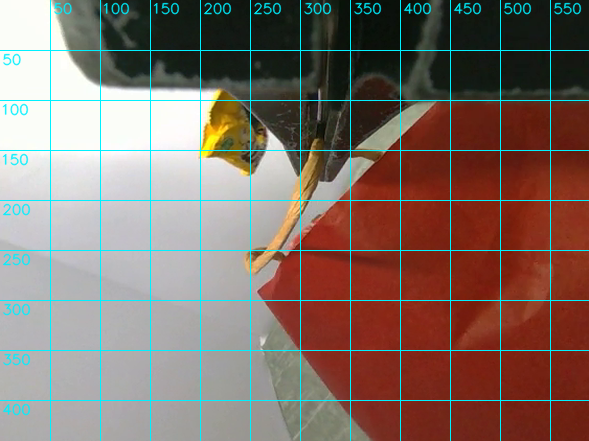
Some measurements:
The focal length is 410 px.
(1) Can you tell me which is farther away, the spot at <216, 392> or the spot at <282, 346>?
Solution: The spot at <282, 346>.
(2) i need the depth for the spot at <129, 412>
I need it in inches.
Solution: 23.5 inches.
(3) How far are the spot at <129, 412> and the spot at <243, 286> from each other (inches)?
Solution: 18.0 inches.
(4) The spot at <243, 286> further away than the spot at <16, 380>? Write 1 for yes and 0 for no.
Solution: 1
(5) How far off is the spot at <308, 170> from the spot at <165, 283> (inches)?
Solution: 36.2 inches.
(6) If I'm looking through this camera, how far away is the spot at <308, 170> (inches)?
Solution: 5.0 inches.
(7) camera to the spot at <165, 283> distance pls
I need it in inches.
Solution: 38.3 inches.
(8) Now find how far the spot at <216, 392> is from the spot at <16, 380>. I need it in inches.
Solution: 12.8 inches.
